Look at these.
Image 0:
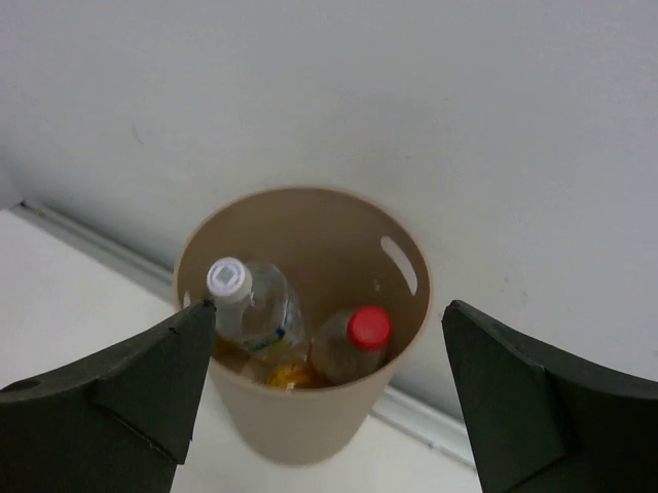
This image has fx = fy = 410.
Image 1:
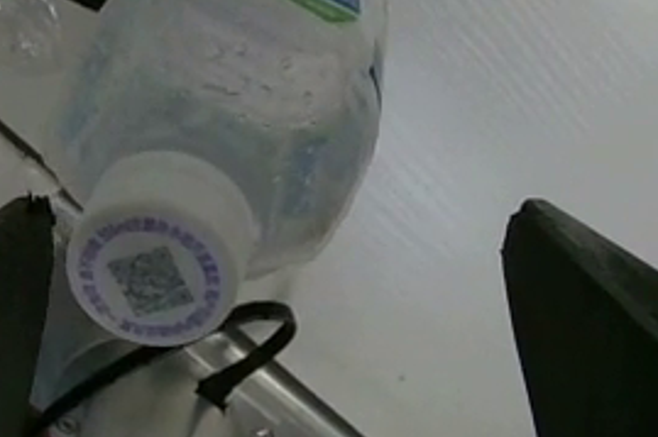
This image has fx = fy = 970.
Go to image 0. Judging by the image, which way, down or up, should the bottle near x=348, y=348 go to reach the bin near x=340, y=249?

up

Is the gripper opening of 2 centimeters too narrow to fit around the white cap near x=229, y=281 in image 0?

yep

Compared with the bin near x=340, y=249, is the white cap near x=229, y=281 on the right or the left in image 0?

left

